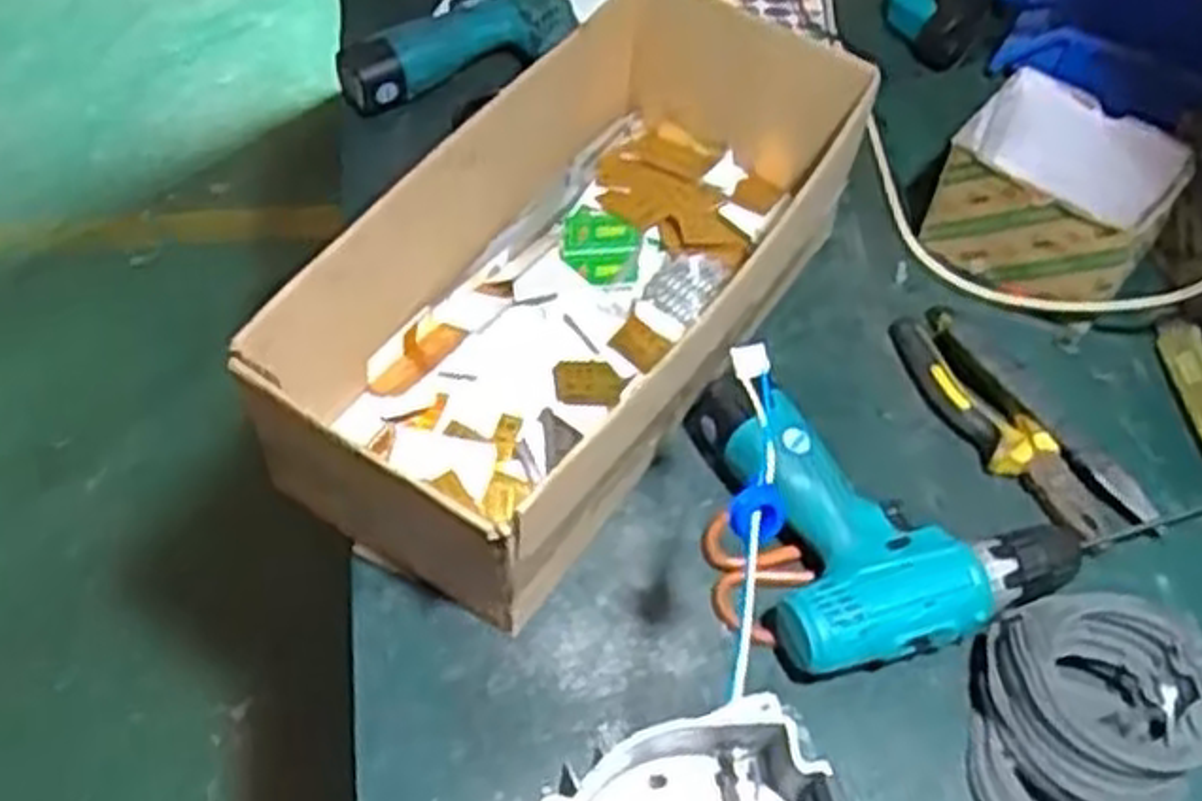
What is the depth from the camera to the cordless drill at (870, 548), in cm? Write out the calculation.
Edges: (697, 403), (1060, 588)
Real size across the line of sight ≈ 24.5 cm
Apparent size = √((1060 − 697)² + (588 − 403)²) = 407 px
Focal length ≈ 1240 px
Depth = focal length × real size / apparent size = 1240 × 24.5 / 407 = 74.6 cm
